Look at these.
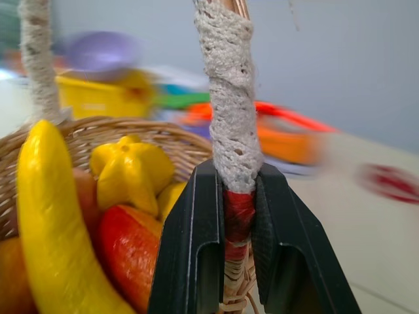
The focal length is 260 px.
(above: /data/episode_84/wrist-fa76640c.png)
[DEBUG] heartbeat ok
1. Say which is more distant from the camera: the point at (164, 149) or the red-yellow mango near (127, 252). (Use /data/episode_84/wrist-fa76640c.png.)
the point at (164, 149)
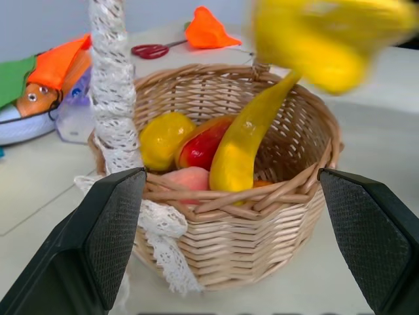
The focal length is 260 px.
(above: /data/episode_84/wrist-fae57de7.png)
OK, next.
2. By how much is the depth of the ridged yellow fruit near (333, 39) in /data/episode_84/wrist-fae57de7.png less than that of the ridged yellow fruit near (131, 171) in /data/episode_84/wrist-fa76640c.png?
7.1 cm
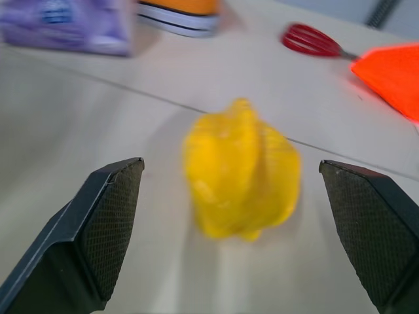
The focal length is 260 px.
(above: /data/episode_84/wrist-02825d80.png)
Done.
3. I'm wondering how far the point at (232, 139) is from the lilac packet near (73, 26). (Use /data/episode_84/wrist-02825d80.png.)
20.0 cm
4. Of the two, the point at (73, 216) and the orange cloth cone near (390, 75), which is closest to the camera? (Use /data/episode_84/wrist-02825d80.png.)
the point at (73, 216)
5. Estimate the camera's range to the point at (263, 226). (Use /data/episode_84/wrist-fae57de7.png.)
14.6 cm
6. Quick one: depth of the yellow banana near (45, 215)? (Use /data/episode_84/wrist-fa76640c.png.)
12.9 cm
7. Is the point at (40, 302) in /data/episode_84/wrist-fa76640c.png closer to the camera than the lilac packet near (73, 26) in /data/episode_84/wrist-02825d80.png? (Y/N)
Y
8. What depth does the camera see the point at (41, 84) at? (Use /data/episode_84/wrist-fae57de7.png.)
34.1 cm
